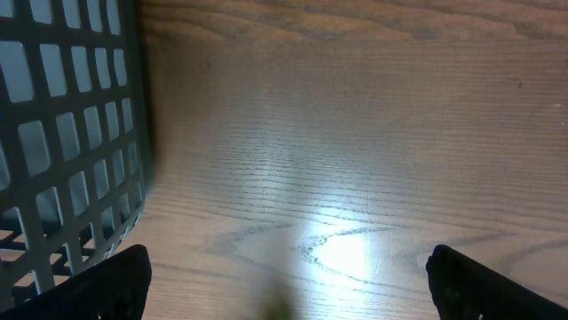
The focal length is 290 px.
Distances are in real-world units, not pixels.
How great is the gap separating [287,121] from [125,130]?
0.445 feet

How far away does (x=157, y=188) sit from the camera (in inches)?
12.03

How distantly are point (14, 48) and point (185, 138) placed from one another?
0.161 metres

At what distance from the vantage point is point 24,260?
0.438ft

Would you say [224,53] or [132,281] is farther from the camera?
[224,53]

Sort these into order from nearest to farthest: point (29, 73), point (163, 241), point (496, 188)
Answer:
point (29, 73) → point (496, 188) → point (163, 241)

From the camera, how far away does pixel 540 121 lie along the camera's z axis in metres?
0.250

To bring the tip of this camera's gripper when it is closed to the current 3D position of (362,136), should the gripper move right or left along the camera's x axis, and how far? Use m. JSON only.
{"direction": "right", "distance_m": 0.072}

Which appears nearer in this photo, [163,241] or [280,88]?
[280,88]

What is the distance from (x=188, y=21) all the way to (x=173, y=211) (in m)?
0.190

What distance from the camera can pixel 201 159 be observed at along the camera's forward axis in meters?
0.290

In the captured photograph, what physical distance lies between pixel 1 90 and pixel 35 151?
0.032 metres

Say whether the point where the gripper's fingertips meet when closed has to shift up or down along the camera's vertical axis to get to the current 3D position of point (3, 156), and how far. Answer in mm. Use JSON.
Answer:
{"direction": "up", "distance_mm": 36}

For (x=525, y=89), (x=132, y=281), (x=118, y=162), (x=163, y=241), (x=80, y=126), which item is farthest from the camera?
(x=163, y=241)

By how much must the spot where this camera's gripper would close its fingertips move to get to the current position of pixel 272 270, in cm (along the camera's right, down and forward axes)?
(-1.5, 9.0, 23.0)

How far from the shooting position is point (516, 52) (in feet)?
0.770

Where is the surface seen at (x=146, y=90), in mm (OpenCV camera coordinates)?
(-133, -67, 273)

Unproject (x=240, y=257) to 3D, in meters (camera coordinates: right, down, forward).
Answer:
(-0.052, 0.108, 0.324)

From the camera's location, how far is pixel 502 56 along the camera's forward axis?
0.776 feet

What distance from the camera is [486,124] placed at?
0.255m

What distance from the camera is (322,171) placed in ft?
0.926

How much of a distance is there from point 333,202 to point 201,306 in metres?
0.213

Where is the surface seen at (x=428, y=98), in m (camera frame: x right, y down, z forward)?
(0.125, -0.055, 0.252)

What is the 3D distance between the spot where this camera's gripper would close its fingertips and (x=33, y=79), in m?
0.146

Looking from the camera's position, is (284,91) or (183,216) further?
(183,216)

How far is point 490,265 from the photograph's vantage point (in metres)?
0.298

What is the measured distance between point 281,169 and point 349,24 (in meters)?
0.143
